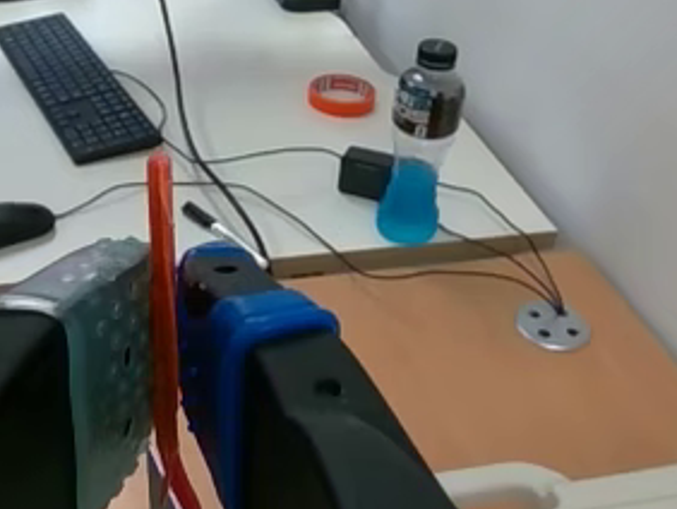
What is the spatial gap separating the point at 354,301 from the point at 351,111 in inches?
14.42

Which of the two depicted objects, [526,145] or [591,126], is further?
[526,145]

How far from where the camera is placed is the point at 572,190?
108.3cm

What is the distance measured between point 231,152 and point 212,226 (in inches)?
6.38

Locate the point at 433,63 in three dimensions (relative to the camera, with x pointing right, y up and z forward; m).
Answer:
(0.090, 0.185, 0.922)

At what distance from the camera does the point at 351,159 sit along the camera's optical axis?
1.073m

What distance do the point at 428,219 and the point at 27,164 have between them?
46.5 centimetres

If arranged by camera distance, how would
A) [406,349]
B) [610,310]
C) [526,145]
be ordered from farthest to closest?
[526,145] → [610,310] → [406,349]

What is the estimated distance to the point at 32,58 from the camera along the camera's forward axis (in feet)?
4.103

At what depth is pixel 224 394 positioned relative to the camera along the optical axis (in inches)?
4.14

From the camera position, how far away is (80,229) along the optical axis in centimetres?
98.2

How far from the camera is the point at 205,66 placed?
131.3 cm

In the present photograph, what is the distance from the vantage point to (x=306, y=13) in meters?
1.498

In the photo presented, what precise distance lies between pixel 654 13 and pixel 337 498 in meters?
0.934

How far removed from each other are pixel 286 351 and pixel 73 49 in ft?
4.168

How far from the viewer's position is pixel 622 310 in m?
0.992

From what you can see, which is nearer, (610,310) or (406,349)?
(406,349)

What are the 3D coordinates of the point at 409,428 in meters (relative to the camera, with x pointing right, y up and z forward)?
(0.060, -0.152, 0.829)

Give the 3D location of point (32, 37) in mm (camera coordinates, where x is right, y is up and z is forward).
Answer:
(-436, 310, 1305)

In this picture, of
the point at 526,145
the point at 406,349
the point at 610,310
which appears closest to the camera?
the point at 406,349

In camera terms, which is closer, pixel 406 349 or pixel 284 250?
pixel 406 349

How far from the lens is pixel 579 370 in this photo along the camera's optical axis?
2.996 feet

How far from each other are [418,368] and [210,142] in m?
0.425
